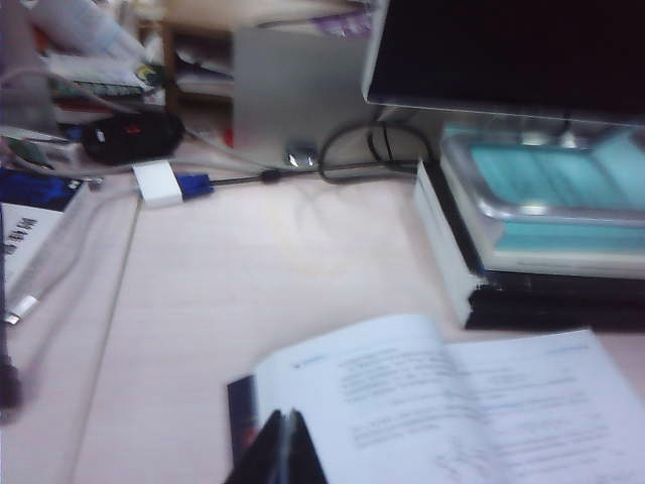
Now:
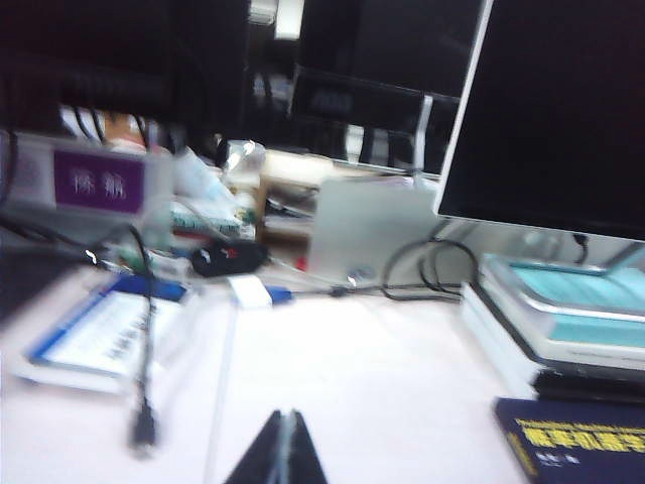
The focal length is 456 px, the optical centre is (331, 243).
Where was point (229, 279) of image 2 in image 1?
[133, 167]
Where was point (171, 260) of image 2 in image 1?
[57, 146]
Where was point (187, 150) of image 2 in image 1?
out of view
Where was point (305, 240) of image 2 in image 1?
[230, 106]
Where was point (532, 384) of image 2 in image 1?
[469, 301]
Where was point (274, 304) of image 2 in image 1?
[186, 199]
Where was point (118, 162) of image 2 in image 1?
out of view
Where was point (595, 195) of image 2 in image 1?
[584, 68]
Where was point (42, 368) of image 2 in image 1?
out of view
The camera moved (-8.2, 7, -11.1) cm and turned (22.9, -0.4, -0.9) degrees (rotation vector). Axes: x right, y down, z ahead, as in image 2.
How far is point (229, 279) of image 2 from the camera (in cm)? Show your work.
In image 1: (133, 167)
Lens distortion: small
With the camera's turn undone = (133, 167) rotated by (-22.9, 0.4, 0.9) degrees = (134, 349)
Disparity in x = 134 − 229 = -95 px
Pixels from centre = 134 − 331 = -197 px
Depth = (focal length × move right − pixels from centre × move ahead) ÷ disparity = (456 × (-8.2) − (-197) × (-11.1)) ÷ (-95) = (-3739.2 − 2186.7) ÷ (-95) = -5925.9 ÷ (-95) = 62.4 cm
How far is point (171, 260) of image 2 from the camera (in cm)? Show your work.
In image 1: (57, 146)
Lens distortion: small
With the camera's turn undone = (57, 146) rotated by (-22.9, 0.4, 0.9) degrees = (63, 326)
Disparity in x = 63 − 171 = -108 px
Pixels from centre = 63 − 331 = -268 px
Depth = (focal length × move right − pixels from centre × move ahead) ÷ disparity = (456 × (-8.2) − (-268) × (-11.1)) ÷ (-108) = (-3739.2 − 2974.8) ÷ (-108) = -6714 ÷ (-108) = 62.2 cm
